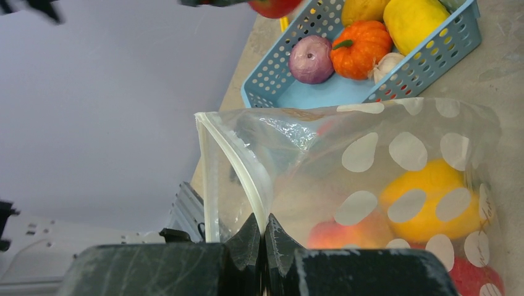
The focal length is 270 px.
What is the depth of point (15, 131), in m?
0.507
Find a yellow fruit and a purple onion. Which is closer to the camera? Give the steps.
Yellow fruit: pixel (413, 16), depth ≈ 30.2 cm
Purple onion: pixel (310, 65), depth ≈ 41.9 cm
Comparison: 30.2 < 41.9
Answer: yellow fruit
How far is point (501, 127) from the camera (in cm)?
26.8
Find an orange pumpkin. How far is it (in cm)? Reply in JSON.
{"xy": [363, 44], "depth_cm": 35.4}
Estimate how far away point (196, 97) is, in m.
0.689
